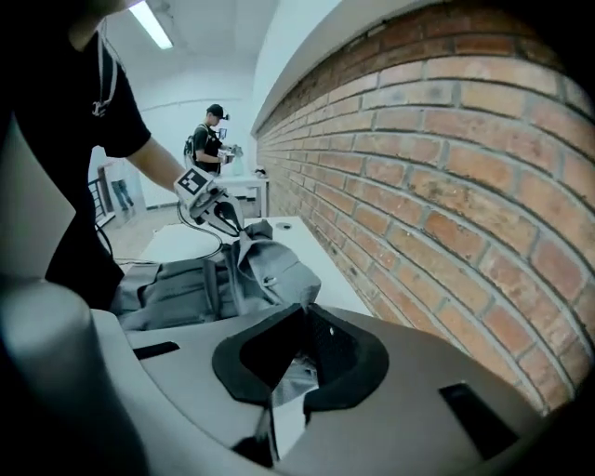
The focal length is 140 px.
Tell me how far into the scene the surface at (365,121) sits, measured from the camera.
28.4 cm
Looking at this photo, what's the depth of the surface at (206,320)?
19.0 cm
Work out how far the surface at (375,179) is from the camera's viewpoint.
30.3 cm
